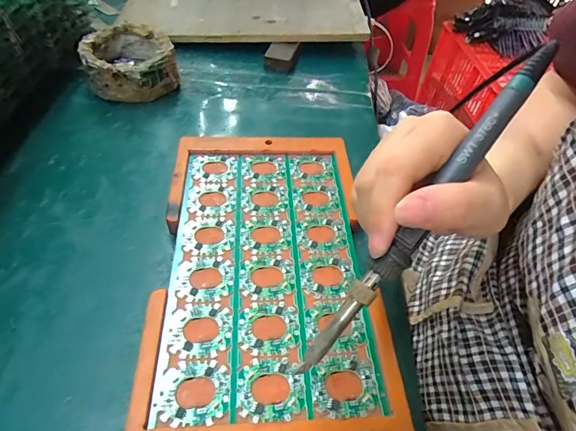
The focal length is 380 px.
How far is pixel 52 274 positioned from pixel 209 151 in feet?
0.47

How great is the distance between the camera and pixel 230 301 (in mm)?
234

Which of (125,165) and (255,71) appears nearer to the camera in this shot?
(125,165)

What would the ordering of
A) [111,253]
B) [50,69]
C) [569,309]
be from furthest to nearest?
1. [50,69]
2. [111,253]
3. [569,309]

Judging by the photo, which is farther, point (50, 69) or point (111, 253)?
point (50, 69)

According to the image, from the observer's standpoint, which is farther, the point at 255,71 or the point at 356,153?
the point at 255,71

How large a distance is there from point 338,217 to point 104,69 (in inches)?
9.75

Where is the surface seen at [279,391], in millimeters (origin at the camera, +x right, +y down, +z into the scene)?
(-5, 94, 202)

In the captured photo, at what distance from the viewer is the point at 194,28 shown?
0.44 m

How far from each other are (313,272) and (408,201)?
10.0 cm

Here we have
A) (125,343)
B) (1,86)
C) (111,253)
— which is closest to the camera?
(125,343)

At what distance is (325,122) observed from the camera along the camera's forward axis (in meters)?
0.38

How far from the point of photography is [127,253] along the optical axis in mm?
264

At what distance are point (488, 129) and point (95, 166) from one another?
28.8 cm

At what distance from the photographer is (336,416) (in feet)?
0.64

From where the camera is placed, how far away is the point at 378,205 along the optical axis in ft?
0.59

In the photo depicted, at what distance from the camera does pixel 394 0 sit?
4.466 ft

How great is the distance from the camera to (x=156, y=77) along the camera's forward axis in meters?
0.36

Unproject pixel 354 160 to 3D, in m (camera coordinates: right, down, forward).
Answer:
(0.060, -0.049, 0.340)

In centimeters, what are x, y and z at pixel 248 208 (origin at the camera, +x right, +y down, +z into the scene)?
(-2.9, -0.5, 28.3)

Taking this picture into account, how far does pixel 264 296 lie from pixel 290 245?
43mm

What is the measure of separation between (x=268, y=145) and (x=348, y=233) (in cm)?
10.7

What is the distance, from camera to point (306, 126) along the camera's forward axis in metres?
0.37
